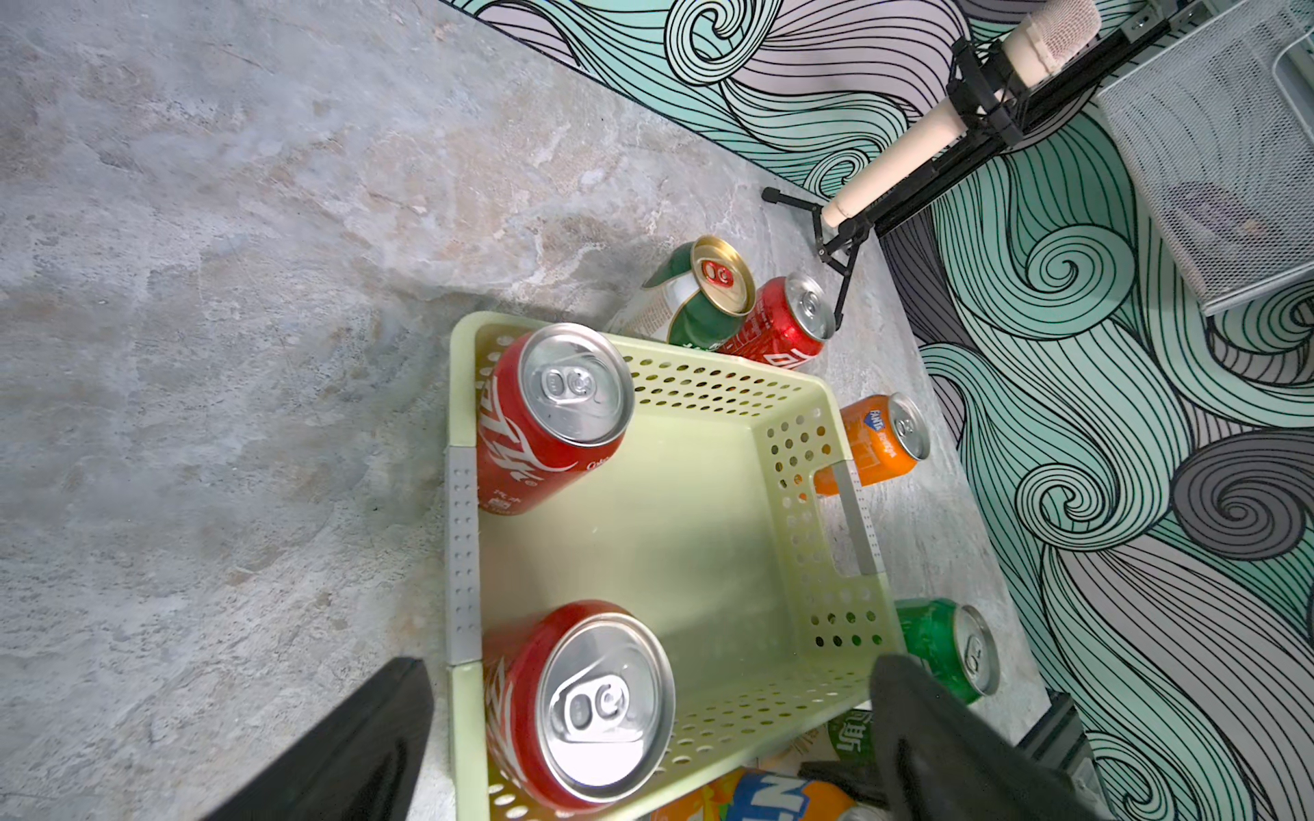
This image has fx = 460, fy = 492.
Operator: Is the corner red can seen at [558, 388] small enough across to fit a 3 cm opening? Reply YES or NO.
Robot: NO.
